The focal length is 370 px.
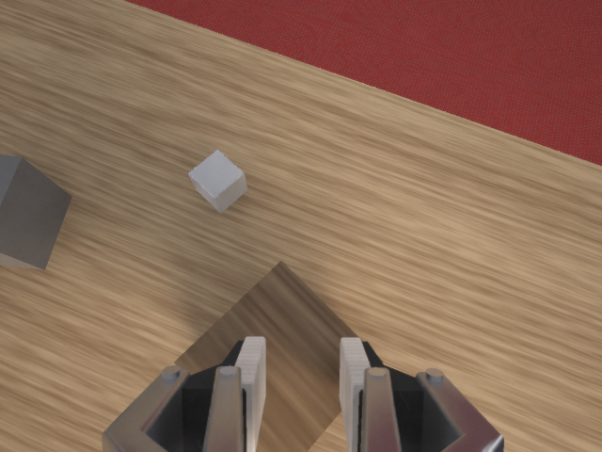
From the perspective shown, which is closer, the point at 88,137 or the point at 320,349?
the point at 320,349

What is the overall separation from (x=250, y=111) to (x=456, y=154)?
0.132 meters

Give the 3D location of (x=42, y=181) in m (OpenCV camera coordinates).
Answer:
(-0.129, -0.022, 0.184)

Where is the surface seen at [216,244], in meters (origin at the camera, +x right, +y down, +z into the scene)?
(-0.046, 0.010, 0.203)

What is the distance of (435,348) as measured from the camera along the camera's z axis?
18.9 cm

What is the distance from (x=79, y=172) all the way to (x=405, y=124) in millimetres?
200

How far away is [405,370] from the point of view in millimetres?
184

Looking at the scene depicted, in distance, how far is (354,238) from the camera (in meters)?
0.207

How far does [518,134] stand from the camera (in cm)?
114.1

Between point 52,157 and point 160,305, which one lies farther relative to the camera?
point 52,157

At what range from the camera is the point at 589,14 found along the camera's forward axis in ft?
4.389

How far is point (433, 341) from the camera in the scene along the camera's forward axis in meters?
0.190

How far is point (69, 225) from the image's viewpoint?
203mm

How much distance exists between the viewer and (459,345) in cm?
19.0

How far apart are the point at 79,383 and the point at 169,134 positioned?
14.3 centimetres

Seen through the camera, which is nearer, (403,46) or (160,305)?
(160,305)

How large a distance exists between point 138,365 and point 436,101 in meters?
1.208
